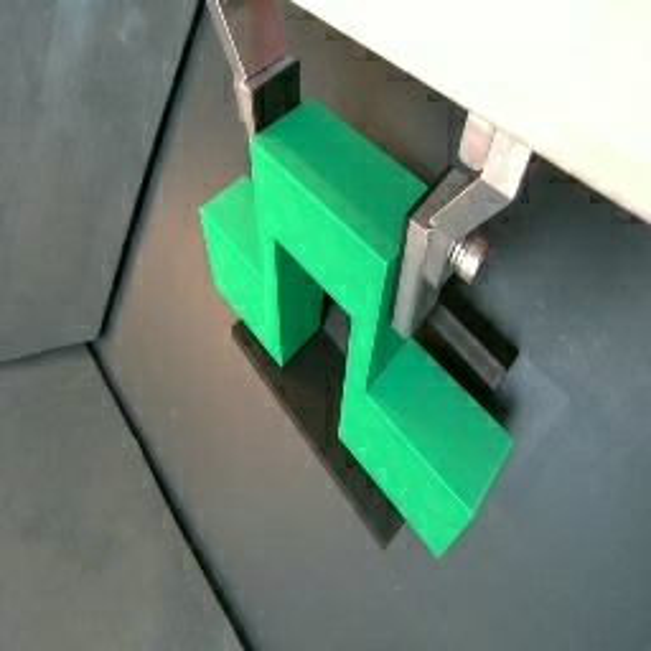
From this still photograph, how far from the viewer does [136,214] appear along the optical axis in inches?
13.05

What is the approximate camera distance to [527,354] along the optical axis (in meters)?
0.181

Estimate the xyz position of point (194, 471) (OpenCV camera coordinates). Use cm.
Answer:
(-9.5, 8.5, 30.4)

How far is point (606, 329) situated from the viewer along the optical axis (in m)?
0.165

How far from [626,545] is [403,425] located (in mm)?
105

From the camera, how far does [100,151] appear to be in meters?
0.299

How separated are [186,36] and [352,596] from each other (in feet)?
0.986

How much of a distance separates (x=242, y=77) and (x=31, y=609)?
1.048 ft

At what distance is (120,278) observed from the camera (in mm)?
349

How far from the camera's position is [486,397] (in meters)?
0.188

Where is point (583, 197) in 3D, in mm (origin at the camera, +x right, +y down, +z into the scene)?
(113, -41, 167)

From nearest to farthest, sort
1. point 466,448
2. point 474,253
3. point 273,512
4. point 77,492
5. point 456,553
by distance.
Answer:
point 474,253, point 466,448, point 456,553, point 273,512, point 77,492

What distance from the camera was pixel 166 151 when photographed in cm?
30.5

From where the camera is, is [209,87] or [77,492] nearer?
[209,87]

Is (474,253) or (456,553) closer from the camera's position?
(474,253)

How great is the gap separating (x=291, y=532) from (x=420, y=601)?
0.086m

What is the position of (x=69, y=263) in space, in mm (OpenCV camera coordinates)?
(-206, -38, 326)

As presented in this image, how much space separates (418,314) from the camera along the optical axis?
0.416 feet

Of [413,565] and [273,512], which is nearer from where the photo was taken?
[413,565]

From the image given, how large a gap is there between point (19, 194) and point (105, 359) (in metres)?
0.122

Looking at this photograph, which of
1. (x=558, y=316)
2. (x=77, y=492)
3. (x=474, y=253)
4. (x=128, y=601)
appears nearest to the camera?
(x=474, y=253)

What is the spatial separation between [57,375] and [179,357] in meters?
0.139

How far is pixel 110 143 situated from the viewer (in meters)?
0.298
